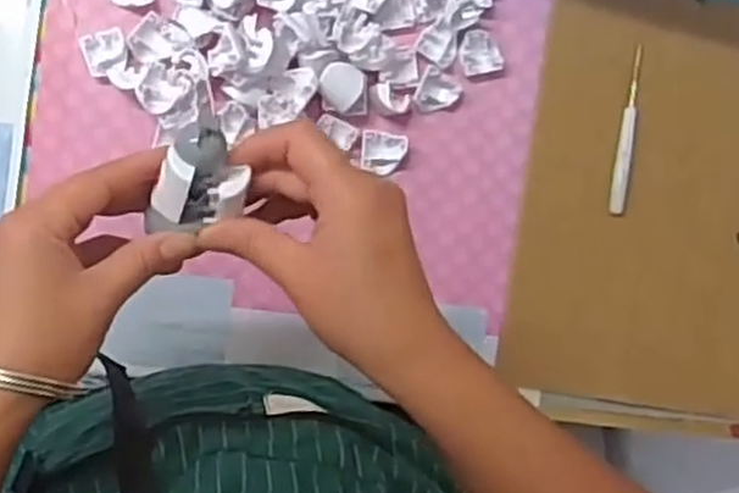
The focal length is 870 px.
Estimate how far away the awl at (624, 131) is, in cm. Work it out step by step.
Edge pixels: (640, 46), (616, 216)
Real size ≈ 13.0 cm
Apparent size = √((640 − 616)² + (216 − 46)²) = 172 px
Depth = focal length × real size ÷ apparent size = 870 × 13.0 ÷ 172 = 65.8 cm
